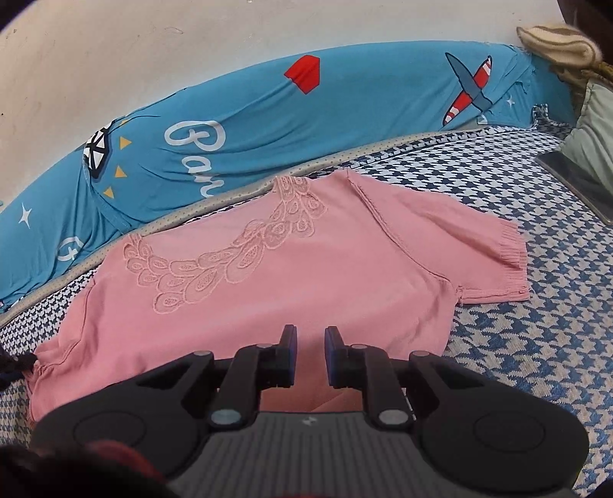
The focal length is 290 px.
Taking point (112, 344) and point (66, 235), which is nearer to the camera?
point (112, 344)

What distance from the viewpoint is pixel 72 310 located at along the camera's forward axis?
0.891 ft

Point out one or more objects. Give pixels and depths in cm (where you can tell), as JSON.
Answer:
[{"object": "grey-green pillow", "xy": [594, 130]}, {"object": "long blue printed bolster", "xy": [306, 115], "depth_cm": 35.4}, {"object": "dark flat slab", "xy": [574, 184]}, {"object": "houndstooth bedcover", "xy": [517, 344], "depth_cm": 16.6}]

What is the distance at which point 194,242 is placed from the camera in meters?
0.315

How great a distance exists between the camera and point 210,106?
1.062 feet

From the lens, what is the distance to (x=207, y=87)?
32.1cm

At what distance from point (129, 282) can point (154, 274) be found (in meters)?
0.040

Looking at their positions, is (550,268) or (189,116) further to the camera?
(189,116)

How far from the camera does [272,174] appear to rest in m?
0.377

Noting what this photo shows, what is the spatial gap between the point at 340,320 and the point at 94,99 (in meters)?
0.504

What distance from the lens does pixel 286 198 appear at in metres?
0.324

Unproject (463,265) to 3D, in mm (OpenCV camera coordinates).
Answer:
(133, -1, 219)

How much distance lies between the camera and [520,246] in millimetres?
213

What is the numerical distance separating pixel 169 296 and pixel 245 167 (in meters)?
0.202

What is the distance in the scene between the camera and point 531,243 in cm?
22.4

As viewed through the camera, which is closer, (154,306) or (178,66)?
(154,306)

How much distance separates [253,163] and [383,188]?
180 millimetres

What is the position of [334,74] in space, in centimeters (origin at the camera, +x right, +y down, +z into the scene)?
(3.6, -27.1, 33.5)
